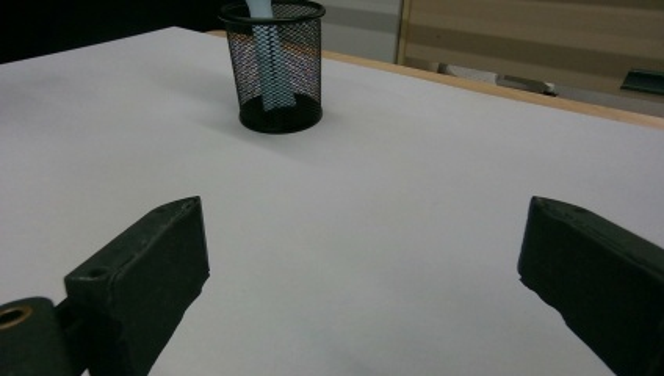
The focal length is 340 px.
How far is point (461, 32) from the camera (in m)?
1.32
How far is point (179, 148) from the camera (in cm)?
29.4
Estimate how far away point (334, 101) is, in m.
0.37
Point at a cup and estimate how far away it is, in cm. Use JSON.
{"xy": [274, 66], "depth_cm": 27.8}
